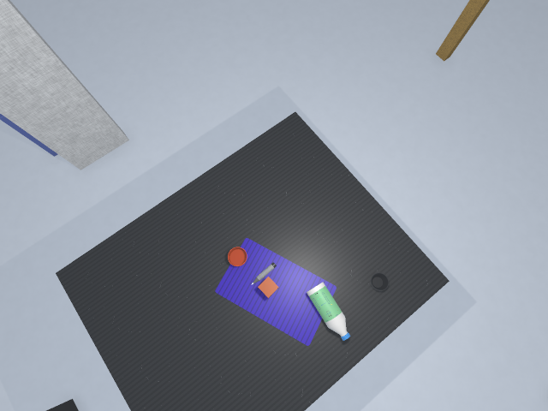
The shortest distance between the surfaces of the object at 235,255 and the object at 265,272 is 0.06 m.
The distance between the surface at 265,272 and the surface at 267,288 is 0.07 m.
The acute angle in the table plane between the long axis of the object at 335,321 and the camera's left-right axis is 59°.
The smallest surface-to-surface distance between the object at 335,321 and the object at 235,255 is 0.24 m.
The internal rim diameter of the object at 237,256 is 0.07 m.
